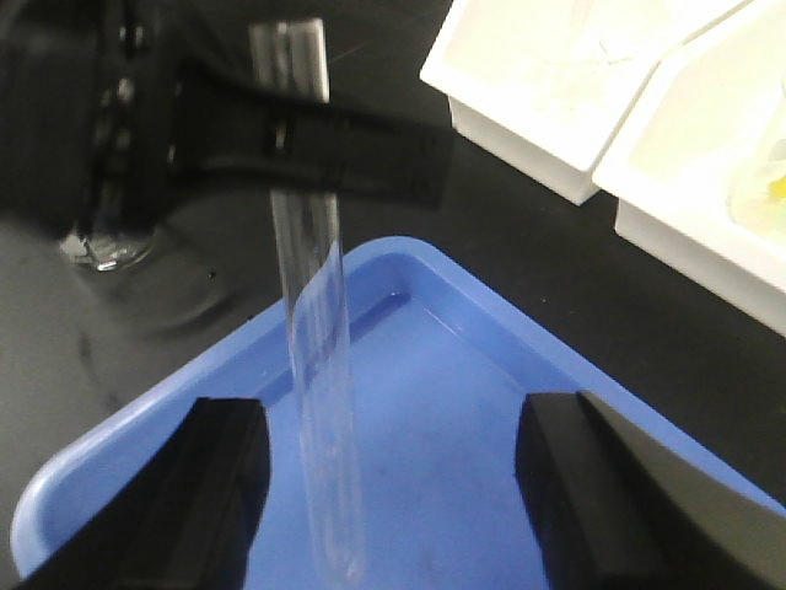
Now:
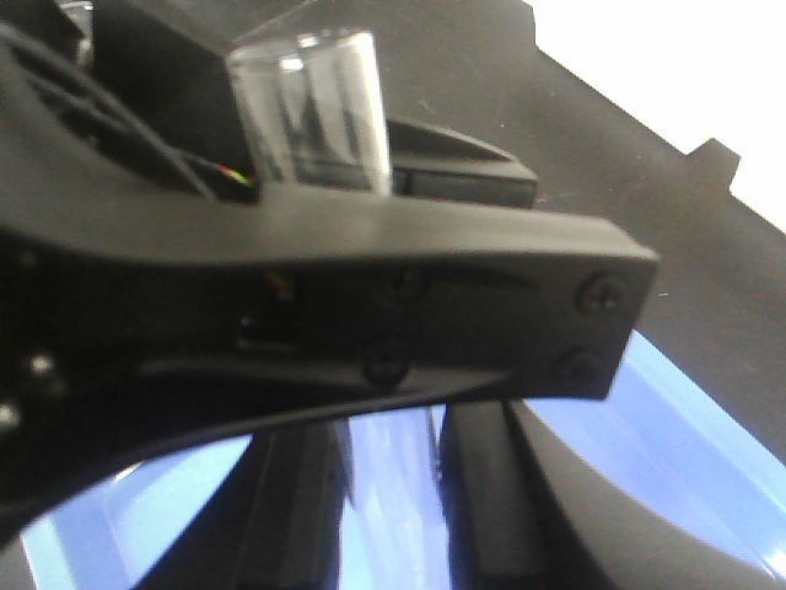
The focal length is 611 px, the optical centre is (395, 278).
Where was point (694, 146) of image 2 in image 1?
[585, 198]
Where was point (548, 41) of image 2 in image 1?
[462, 122]
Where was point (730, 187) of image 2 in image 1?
[614, 226]
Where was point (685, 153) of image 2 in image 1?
[578, 204]
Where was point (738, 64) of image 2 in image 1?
[605, 127]
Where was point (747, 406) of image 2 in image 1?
[644, 391]
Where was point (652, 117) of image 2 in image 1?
[549, 176]
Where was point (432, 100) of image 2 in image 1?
hidden
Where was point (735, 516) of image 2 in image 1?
hidden
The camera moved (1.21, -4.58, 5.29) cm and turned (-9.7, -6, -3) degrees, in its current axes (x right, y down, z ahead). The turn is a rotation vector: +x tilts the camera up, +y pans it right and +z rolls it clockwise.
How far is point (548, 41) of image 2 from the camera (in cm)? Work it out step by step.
In image 1: (462, 122)
Lens distortion: small
Corrected for the turn = (462, 122) rotated by (9.7, 6, 3) degrees = (546, 7)
Shift in y = 7 - 41 = -34 px
Pixels from centre = 7 - 278 = -271 px
Depth = (focal length × move down - pixels from centre × move ahead) / shift = (611 × (-4.58) - (-271) × 5.29) / (-34) = (-2798.38 - (-1433.59)) / (-34) = -1364.79 / (-34) = 40.1 cm
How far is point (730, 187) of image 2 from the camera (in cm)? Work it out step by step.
In image 1: (614, 226)
Lens distortion: small
Corrected for the turn = (614, 226) rotated by (9.7, 6, 3) degrees = (702, 129)
Shift in y = 129 - 187 = -58 px
Pixels from centre = 129 - 278 = -149 px
Depth = (focal length × move down - pixels from centre × move ahead) / shift = (611 × (-4.58) - (-149) × 5.29) / (-58) = (-2798.38 - (-788.21)) / (-58) = -2010.17 / (-58) = 34.7 cm
